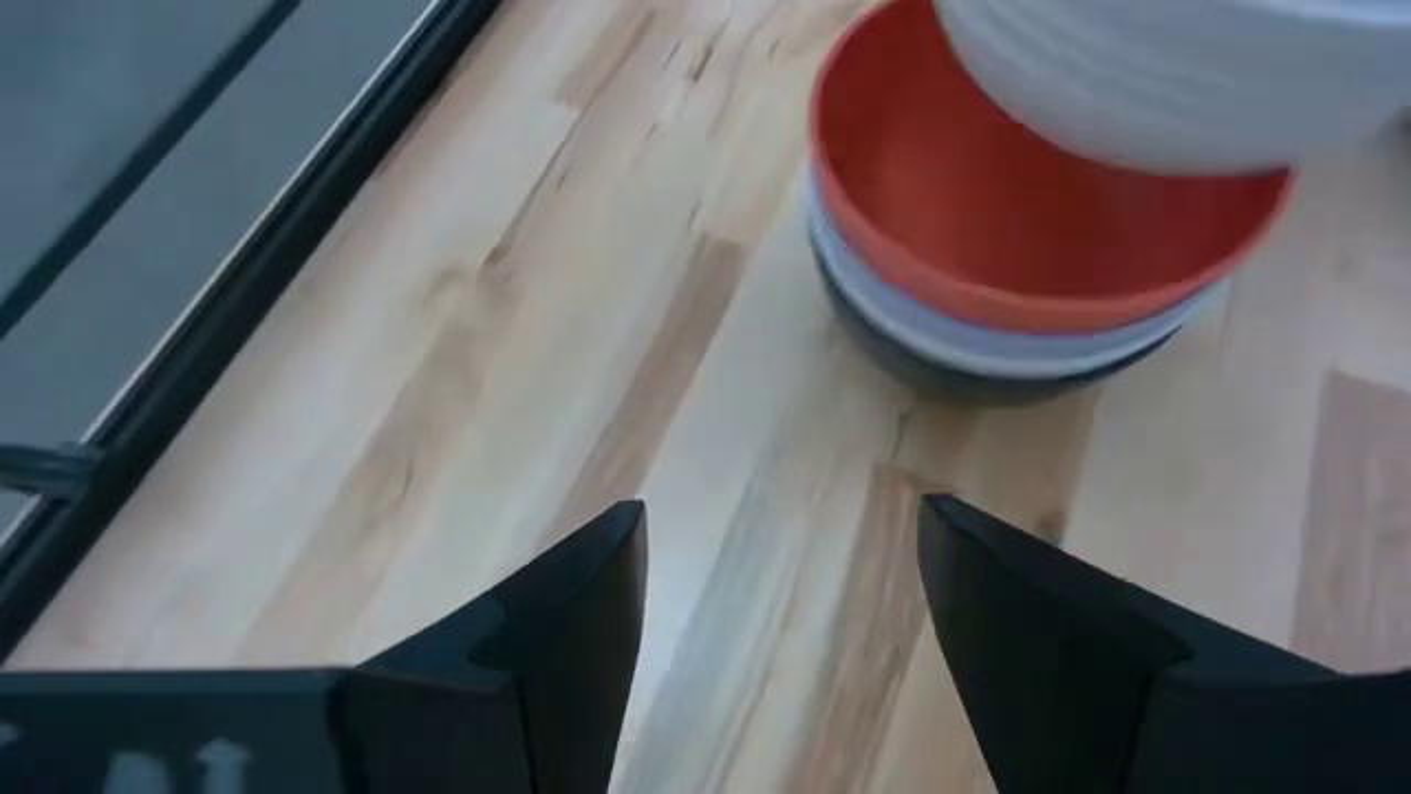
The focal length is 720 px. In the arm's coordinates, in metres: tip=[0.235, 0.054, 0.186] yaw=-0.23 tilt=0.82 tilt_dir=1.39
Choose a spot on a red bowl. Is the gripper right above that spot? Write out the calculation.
Red bowl: at (1046, 241)
Where the gripper would land: (764, 673)
Gap right in the picture ≈ 0.121 m
Gap up in the picture ≈ 0.162 m
Picture right, in the arm's axes = (cos(yaw), sin(yaw)) = (cos(-0.23), sin(-0.23)) = (0.974, -0.228)
Picture up, in the arm's axes = (-sin(yaw), cos(yaw)) = (0.228, 0.974)
Move = gap right × picture right + gap up × picture up = 0.121 × (0.974, -0.228) + 0.162 × (0.228, 0.974) = (0.155, 0.130) m
New position = tip + move = (0.235, 0.054) + (0.155, 0.130) = (0.390, 0.184) m
Distance to move = √(0.155² + 0.130²) = 0.202 m
Lined up (within 0.02 m)? 0.202 ≥ 0.02, so no
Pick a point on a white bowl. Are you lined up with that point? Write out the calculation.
White bowl: at (1002, 353)
Where the gripper would land: (764, 673)
Gap right in the picture ≈ 0.082 m
Gap up in the picture ≈ 0.091 m
Picture right, in the arm's axes = (cos(yaw), sin(yaw)) = (cos(-0.23), sin(-0.23)) = (0.974, -0.228)
Picture up, in the arm's axes = (-sin(yaw), cos(yaw)) = (0.228, 0.974)
Move = gap right × picture right + gap up × picture up = 0.082 × (0.974, -0.228) + 0.091 × (0.228, 0.974) = (0.101, 0.070) m
New position = tip + move = (0.235, 0.054) + (0.101, 0.070) = (0.336, 0.124) m
Distance to move = √(0.101² + 0.070²) = 0.123 m
Lined up (within 0.02 m)? 0.123 ≥ 0.02, so no
